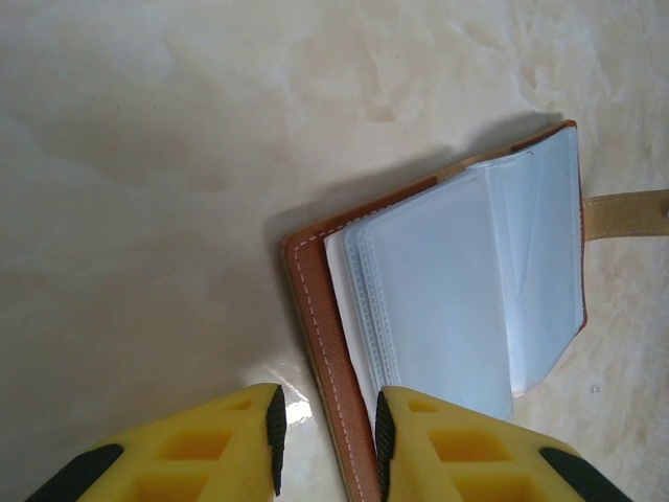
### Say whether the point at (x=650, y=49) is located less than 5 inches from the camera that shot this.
no

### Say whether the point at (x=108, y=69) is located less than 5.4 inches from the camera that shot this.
yes

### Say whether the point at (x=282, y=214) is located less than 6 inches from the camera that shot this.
yes

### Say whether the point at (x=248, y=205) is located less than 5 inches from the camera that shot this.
yes

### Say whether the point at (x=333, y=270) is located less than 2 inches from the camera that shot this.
no

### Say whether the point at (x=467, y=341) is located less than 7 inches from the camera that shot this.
yes

